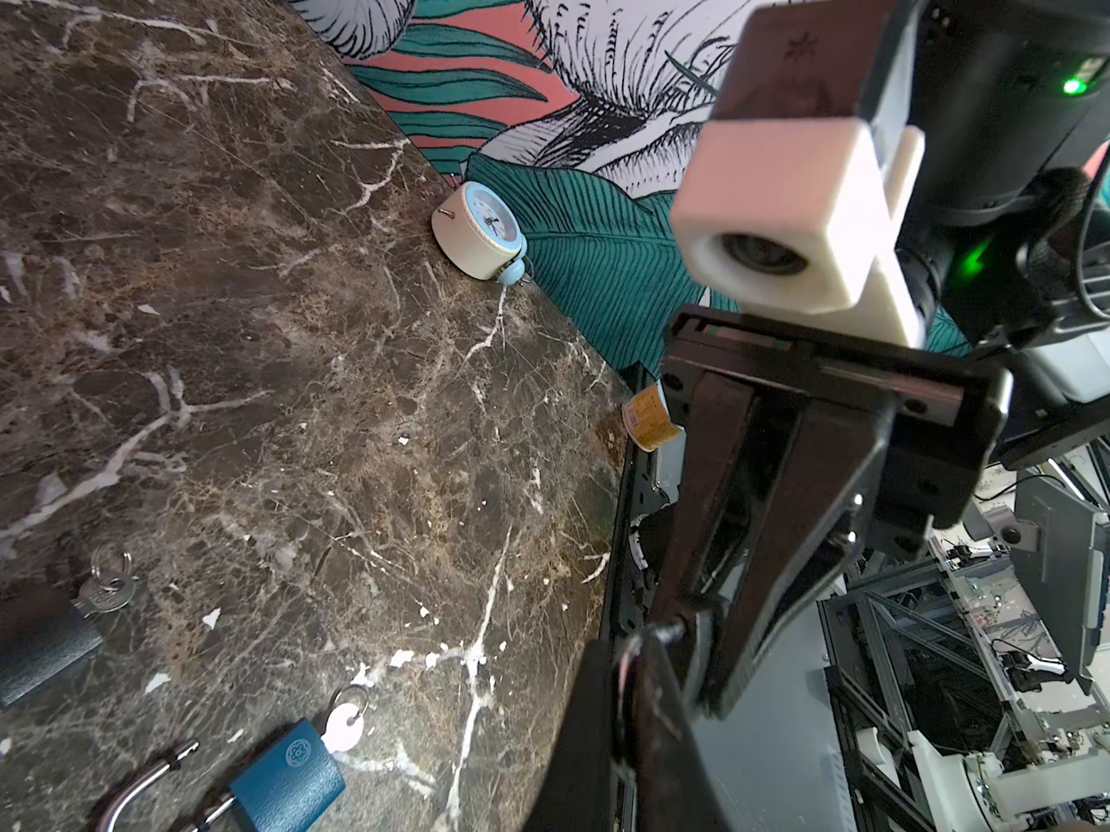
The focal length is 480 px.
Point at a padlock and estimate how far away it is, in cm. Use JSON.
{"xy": [289, 786], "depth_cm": 21.5}
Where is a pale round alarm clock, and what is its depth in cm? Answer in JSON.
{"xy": [474, 224], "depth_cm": 47.8}
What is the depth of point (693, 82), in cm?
55.0
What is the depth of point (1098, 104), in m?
0.133
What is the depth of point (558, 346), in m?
0.598
